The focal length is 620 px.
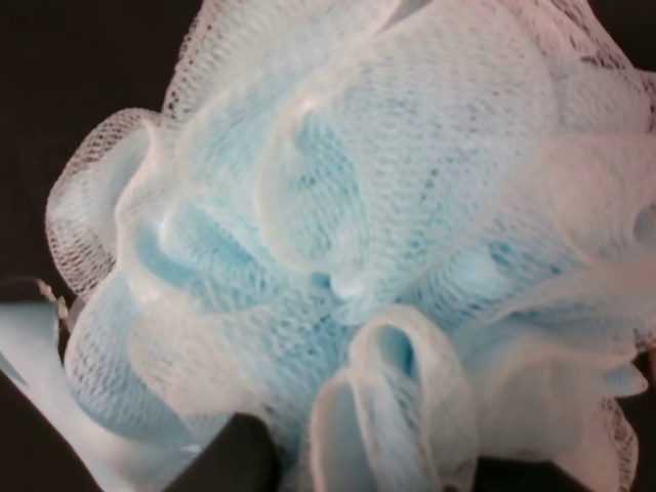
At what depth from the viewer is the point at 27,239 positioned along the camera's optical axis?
0.899 ft

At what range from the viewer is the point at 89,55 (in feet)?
0.845

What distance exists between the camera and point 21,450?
294mm

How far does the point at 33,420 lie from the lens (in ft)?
0.955

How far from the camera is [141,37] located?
0.842ft

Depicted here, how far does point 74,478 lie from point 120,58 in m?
0.193

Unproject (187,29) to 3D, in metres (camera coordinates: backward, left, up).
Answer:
(-0.256, 0.057, 0.087)

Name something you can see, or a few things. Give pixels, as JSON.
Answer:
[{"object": "pouf", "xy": [359, 236]}]

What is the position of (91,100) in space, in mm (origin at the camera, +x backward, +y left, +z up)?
(-262, 98, 59)

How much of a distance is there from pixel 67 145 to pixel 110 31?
0.051m

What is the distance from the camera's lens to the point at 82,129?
264 millimetres

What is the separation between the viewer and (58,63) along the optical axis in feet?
0.846

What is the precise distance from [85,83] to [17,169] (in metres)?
0.047

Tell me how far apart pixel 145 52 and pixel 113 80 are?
18mm

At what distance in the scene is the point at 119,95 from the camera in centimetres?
26.3
